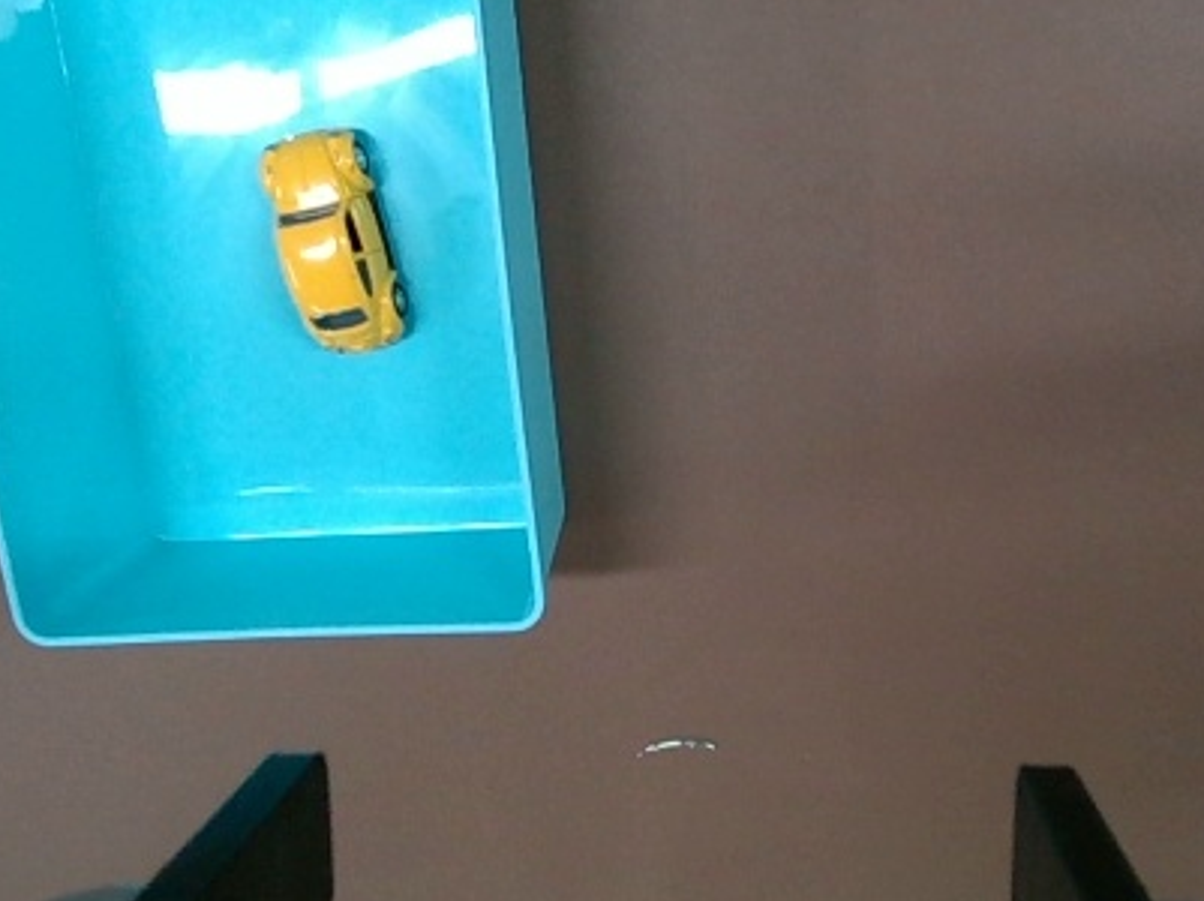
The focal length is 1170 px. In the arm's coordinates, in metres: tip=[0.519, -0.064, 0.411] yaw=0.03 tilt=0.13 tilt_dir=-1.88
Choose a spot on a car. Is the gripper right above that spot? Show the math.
Car: pixel (334, 250)
Going straight down, the gripper lands at: (763, 341)
Error right in the picture ≈ -0.193 m
Error up in the picture ≈ 0.053 m
Picture right, in the arm's axes = (cos(yaw), sin(yaw)) = (cos(0.03), sin(0.03)) = (1.000, 0.030)
Picture up, in the arm's axes = (-sin(yaw), cos(yaw)) = (-0.030, 1.000)
Move = error right × picture right + error up × picture up = -0.193 × (1.000, 0.030) + 0.053 × (-0.030, 1.000) = (-0.195, 0.047) m
New position = tip + move = (0.519, -0.064) + (-0.195, 0.047) = (0.324, -0.017) m
Length of the move = √((-0.195)² + 0.047²) = 0.201 m
Lined up (within 0.02 m)? 0.201 ≥ 0.02, so no
